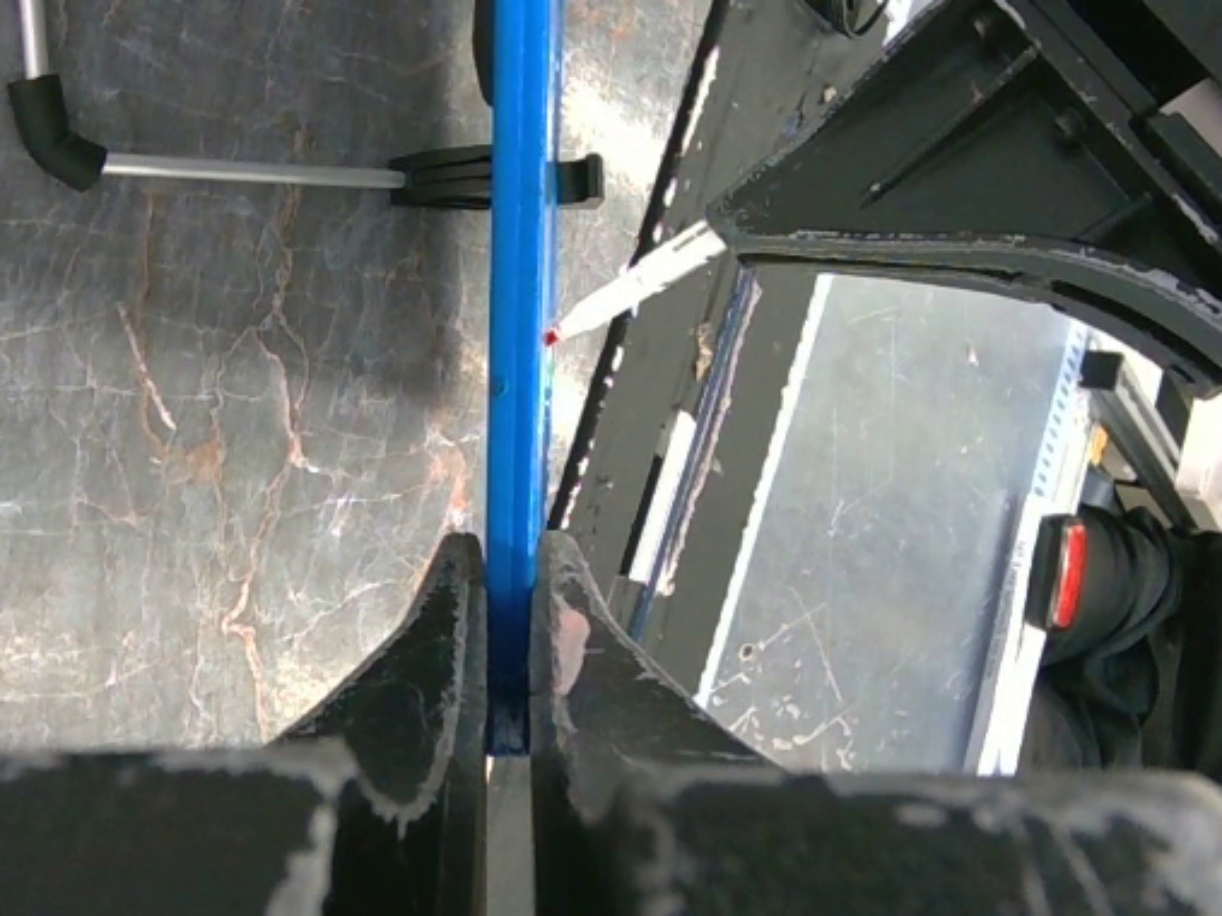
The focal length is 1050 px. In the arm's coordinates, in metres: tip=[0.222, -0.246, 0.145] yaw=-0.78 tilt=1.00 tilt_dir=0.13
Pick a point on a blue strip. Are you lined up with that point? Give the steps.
Blue strip: at (533, 37)
Spot straight below the gripper: (113, 444)
Gap right in the image ≈ -0.022 m, ignoring height (the point only appears right of the landing spot because of the viewpoint)
Gap up in the image ≈ 0.064 m
Image right, in the arm's axes = (cos(yaw), sin(yaw)) = (cos(-0.78), sin(-0.78)) = (0.711, -0.703)
Image up, in the arm's axes = (-sin(yaw), cos(yaw)) = (0.703, 0.711)
Move = gap right × image right + gap up × image up = -0.022 × (0.711, -0.703) + 0.064 × (0.703, 0.711) = (0.029, 0.061) m
Target = tip + move = (0.222, -0.246) + (0.029, 0.061) = (0.251, -0.185) m
Length of the move = √(0.029² + 0.061²) = 0.068 m
Lined up (within 0.02 m)? 0.068 ≥ 0.02, so no
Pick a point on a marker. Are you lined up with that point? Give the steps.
Marker: at (697, 244)
Spot straight below the gripper: (113, 444)
Gap right in the image ≈ 0.119 m
Gap up in the image ≈ 0.046 m
Image right, in the arm's axes = (cos(yaw), sin(yaw)) = (cos(-0.78), sin(-0.78)) = (0.711, -0.703)
Image up, in the arm's axes = (-sin(yaw), cos(yaw)) = (0.703, 0.711)
Move = gap right × image right + gap up × image up = 0.119 × (0.711, -0.703) + 0.046 × (0.703, 0.711) = (0.117, -0.051) m
Target = tip + move = (0.222, -0.246) + (0.117, -0.051) = (0.339, -0.297) m
Length of the move = √(0.117² + (-0.051)²) = 0.128 m
Lined up (within 0.02 m)? 0.128 ≥ 0.02, so no
